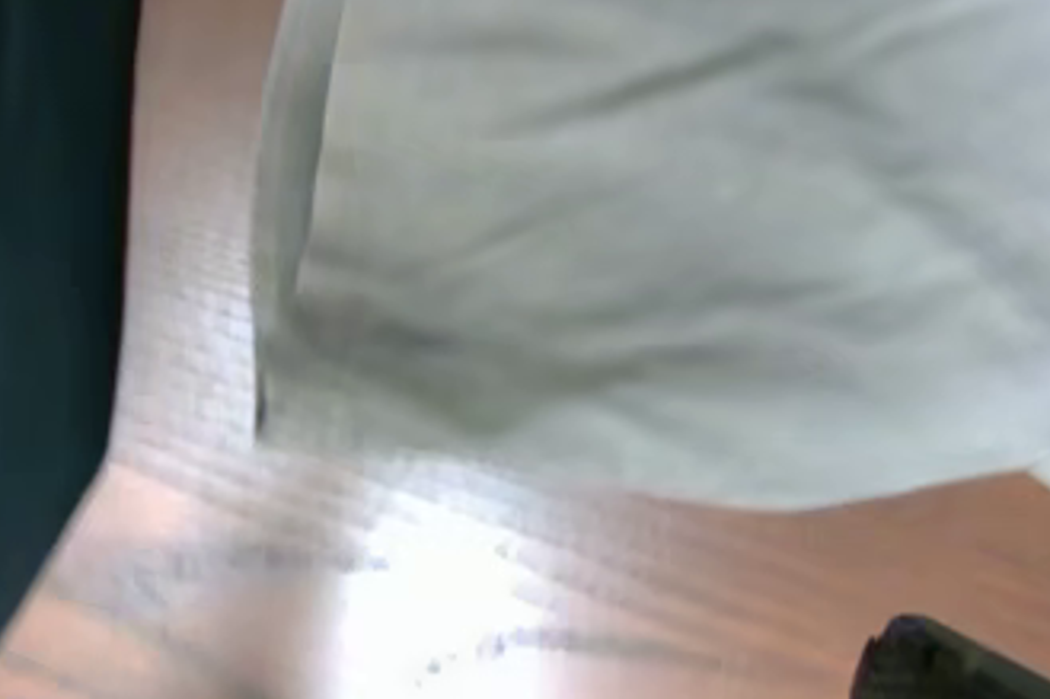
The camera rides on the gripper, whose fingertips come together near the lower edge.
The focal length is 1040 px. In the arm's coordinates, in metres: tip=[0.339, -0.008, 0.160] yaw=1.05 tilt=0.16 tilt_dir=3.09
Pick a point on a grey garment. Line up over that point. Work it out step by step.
Grey garment: pixel (828, 119)
Going straight down, the gripper lands at: (419, 228)
Error right in the image ≈ 0.094 m
Error up in the image ≈ 0.030 m
Image right, in the arm's axes = (cos(yaw), sin(yaw)) = (cos(1.05), sin(1.05)) = (0.498, 0.867)
Image up, in the arm's axes = (-sin(yaw), cos(yaw)) = (-0.867, 0.498)
Move = error right * image right + error up * image up = 0.094 * (0.498, 0.867) + 0.030 * (-0.867, 0.498) = (0.021, 0.096) m
Target = tip + move = (0.339, -0.008) + (0.021, 0.096) = (0.360, 0.088) m
Length of the move = sqrt(0.021^2 + 0.096^2) = 0.098 m
Already lined up (within 0.02 m)? 0.098 >= 0.02, so no
